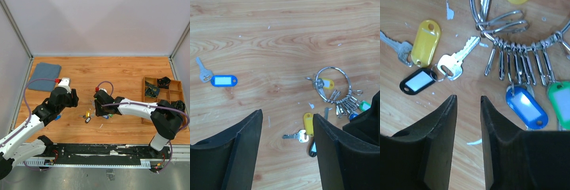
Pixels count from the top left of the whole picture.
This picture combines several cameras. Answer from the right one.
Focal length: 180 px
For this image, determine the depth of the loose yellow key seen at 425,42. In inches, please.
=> Around 7.0 inches
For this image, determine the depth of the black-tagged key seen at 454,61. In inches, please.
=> Around 7.0 inches
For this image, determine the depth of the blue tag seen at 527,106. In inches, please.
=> Around 6.6 inches
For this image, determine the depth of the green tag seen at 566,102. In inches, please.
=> Around 6.2 inches
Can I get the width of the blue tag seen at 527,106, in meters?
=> Around 0.022 meters
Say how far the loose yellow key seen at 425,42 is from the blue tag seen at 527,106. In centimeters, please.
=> Around 11.4 centimeters
